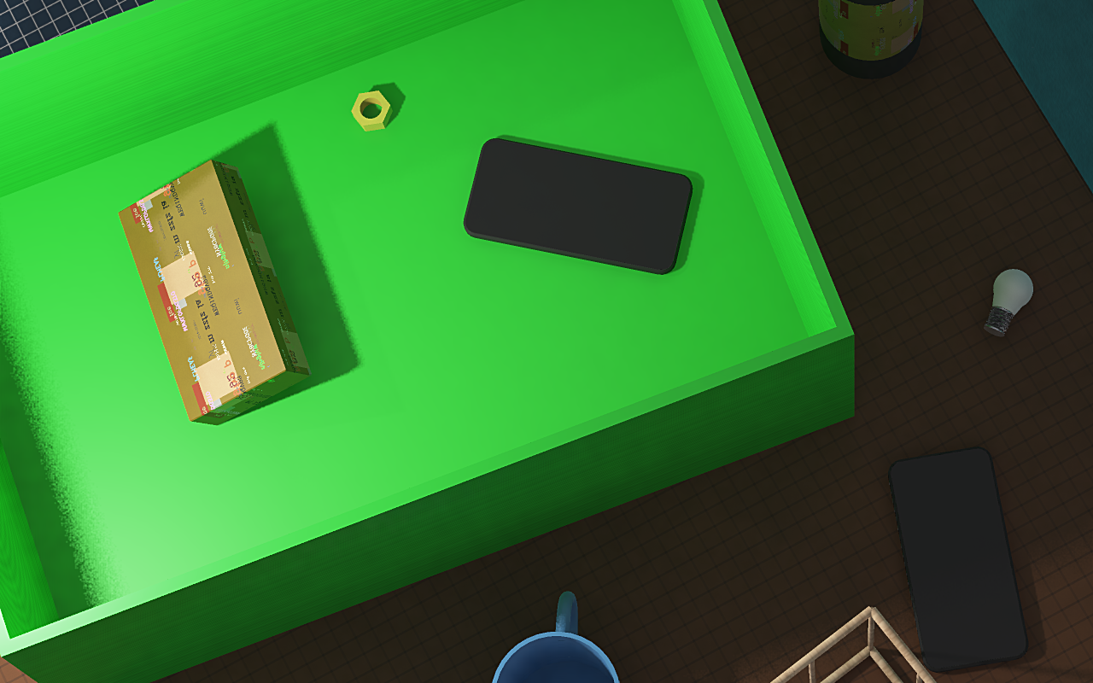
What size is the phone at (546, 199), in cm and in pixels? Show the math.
Physical size ≈ 16.0 cm
Edges: (472, 184), (683, 227)
Size in pixels = √((683 - 472)² + (227 - 184)²) = 215 px
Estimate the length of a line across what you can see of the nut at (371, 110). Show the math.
Physical size ≈ 3.2 cm
Edges: (358, 94), (384, 127)
Size in pixels = √((384 - 358)² + (127 - 94)²) = 42 px
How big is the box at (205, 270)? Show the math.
Physical size ≈ 17.7 cm
Edges: (173, 181), (253, 405)
Size in pixels = √((253 - 173)² + (405 - 181)²) = 238 px
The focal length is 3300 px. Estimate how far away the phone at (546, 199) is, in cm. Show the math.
Distance from the camera = focal length × physical size / size in pixels = 3300 × 16.0 / 215 = 245.6 cm
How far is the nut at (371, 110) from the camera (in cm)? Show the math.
Distance from the camera = focal length × physical size / size in pixels = 3300 × 3.2 / 42 = 251.4 cm
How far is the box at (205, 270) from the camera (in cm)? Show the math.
Distance from the camera = focal length × physical size / size in pixels = 3300 × 17.7 / 238 = 245.4 cm
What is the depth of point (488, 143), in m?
2.455
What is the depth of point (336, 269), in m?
2.448
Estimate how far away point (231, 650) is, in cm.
237.6
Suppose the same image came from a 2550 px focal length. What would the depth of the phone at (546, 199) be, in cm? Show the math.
Distance from the camera = focal length × physical size / size in pixels = 2550 × 16.0 / 215 = 189.8 cm
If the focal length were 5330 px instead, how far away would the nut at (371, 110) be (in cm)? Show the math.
Distance from the camera = focal length × physical size / size in pixels = 5330 × 3.2 / 42 = 406.1 cm
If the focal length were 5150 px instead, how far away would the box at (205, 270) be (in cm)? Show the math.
Distance from the camera = focal length × physical size / size in pixels = 5150 × 17.7 / 238 = 383.0 cm
